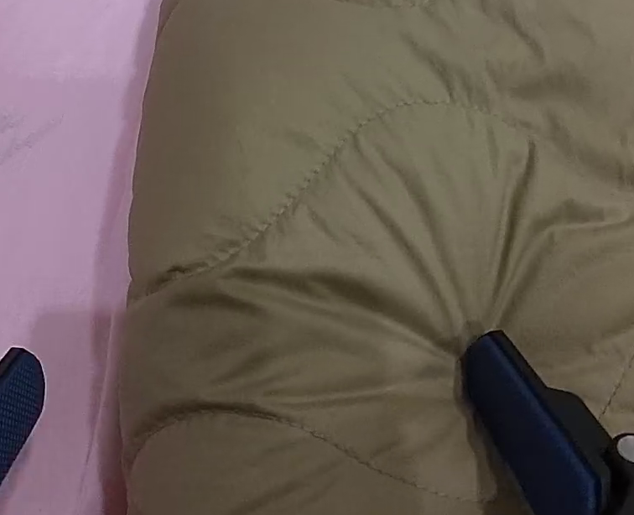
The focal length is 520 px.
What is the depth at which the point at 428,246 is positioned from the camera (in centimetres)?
10.8

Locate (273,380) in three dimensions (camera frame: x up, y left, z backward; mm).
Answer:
(-23, 8, -94)

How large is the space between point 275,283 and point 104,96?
16.8cm

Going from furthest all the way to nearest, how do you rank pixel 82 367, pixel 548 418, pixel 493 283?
pixel 82 367 > pixel 493 283 > pixel 548 418

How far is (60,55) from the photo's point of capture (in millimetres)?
223

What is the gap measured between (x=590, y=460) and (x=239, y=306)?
70 millimetres

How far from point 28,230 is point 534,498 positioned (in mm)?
191

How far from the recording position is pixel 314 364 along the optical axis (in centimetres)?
9.6

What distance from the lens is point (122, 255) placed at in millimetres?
185

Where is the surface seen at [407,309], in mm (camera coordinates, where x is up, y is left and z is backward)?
(-11, -18, -103)

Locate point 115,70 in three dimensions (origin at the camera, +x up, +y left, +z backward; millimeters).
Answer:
(89, 97, -223)

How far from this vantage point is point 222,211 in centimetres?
10.4

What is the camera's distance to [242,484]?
0.283ft

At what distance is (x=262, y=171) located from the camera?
0.10 meters

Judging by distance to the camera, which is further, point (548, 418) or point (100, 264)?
point (100, 264)

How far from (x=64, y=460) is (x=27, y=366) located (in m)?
0.07

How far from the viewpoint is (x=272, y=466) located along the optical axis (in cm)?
8.9

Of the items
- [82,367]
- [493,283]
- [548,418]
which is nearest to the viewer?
[548,418]

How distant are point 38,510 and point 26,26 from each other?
24.1cm

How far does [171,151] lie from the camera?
0.11 meters

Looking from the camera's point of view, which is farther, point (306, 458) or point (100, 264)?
point (100, 264)

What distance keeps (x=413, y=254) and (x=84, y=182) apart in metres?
0.15

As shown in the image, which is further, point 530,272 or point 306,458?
point 530,272
